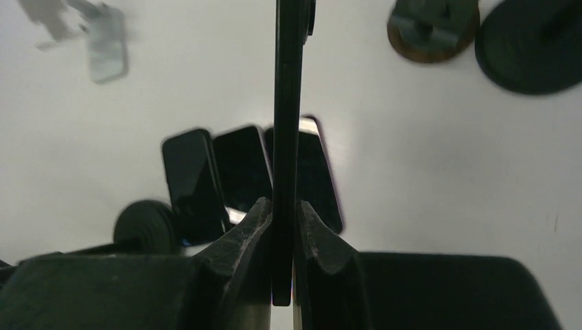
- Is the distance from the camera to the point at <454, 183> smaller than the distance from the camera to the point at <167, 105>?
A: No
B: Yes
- B
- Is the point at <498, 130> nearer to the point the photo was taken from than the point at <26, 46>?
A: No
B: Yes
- B
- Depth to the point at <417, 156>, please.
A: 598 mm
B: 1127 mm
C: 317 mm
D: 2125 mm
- C
